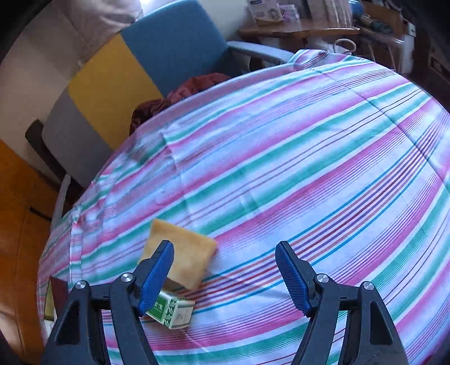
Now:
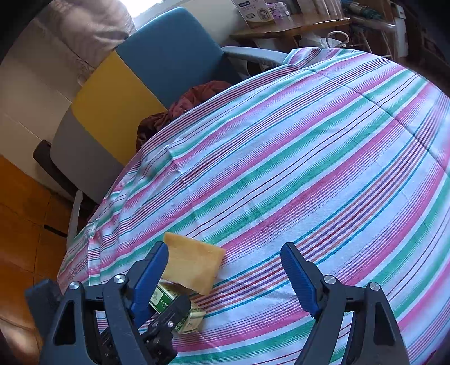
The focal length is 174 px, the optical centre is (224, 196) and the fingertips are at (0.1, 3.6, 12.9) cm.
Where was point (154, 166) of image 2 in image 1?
[147, 150]
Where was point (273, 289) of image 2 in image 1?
[267, 287]
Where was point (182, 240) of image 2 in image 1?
[172, 229]
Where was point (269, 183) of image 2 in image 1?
[268, 175]
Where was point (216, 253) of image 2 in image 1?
[208, 244]
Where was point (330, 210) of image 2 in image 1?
[330, 208]
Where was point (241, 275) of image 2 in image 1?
[233, 270]
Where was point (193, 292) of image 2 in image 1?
[180, 286]
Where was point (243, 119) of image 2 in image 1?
[244, 110]
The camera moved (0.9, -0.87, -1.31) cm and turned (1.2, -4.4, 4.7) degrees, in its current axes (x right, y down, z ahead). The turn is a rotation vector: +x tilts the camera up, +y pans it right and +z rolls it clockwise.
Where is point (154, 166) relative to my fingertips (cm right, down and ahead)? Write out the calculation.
Match in image 1: (147, 150)
Lens distortion: small
With the camera's turn undone = (147, 150) rotated by (-1.2, 4.4, -4.7) degrees = (160, 161)
Disparity in x = 160 - 154 = 6 px, too small to triangulate
Estimated depth: about 31.3 cm
Right of the camera: about -13.4 cm
Down from the camera: about -5.9 cm
From the fingertips = (right, down, depth) - fingertips = (-13.4, -5.9, 31.3) - (0.1, 3.6, 12.9) = (-13.5, -9.5, 18.4) cm
Would the fingertips close on that exact spot? no
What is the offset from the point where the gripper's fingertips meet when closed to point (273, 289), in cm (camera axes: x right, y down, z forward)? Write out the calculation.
Match in image 1: (267, 287)
Lens distortion: large, but it mostly cancels out here
With the camera's turn undone = (267, 287) rotated by (-1.2, 4.4, -4.7) degrees = (290, 289)
Disparity in x = 290 - 273 = 17 px
Pixels from centre = 290 - 224 = 66 px
Depth = (focal length * move right - pixels from centre * move ahead) / disparity = (174 * 0.9 - 66 * (-1.31)) / 17 = (156.6 - (-86.46)) / 17 = 243.06 / 17 = 14.3 cm
Right of the camera: about 4.7 cm
Down from the camera: about 8.8 cm
From the fingertips = (right, down, depth) - fingertips = (4.7, 8.8, 14.3) - (0.1, 3.6, 12.9) = (4.6, 5.2, 1.4) cm
Would the fingertips close on that exact spot? no
